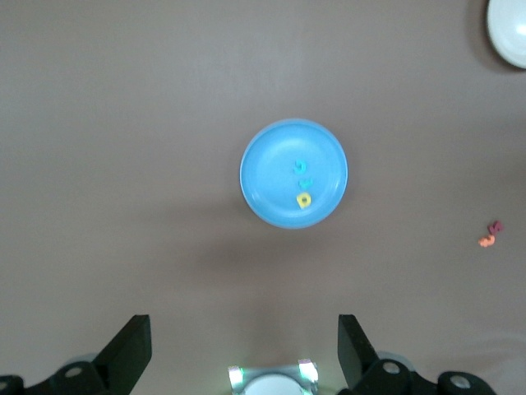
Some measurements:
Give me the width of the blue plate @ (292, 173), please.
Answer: 19.6 centimetres
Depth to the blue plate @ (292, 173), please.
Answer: 60.1 centimetres
